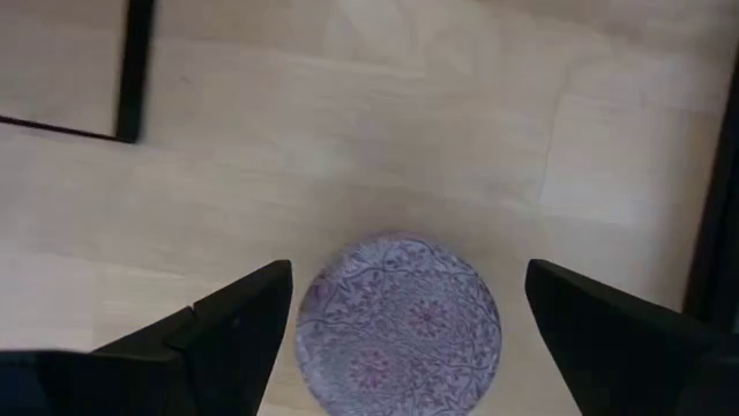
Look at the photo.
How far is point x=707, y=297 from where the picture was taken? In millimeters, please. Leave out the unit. 150
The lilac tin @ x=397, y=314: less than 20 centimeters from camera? yes
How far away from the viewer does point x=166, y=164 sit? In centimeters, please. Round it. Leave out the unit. 16
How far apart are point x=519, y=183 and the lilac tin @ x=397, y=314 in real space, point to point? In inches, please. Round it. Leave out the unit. 3
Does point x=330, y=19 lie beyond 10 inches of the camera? no
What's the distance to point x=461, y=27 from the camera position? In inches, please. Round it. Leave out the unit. 6
